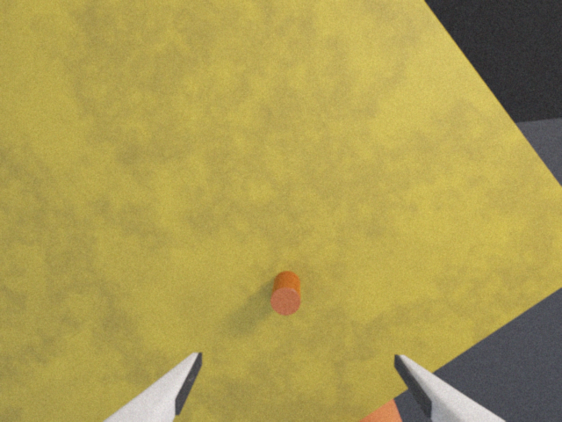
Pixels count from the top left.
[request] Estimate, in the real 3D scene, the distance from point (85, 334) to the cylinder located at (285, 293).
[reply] Roughly 24.3 centimetres
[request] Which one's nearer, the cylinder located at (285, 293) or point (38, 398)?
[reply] The cylinder located at (285, 293)
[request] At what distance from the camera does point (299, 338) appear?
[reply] Roughly 34.0 centimetres
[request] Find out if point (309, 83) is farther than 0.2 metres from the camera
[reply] Yes
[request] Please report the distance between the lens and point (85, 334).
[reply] Roughly 35.3 centimetres
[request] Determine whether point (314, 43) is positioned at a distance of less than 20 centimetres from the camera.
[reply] No
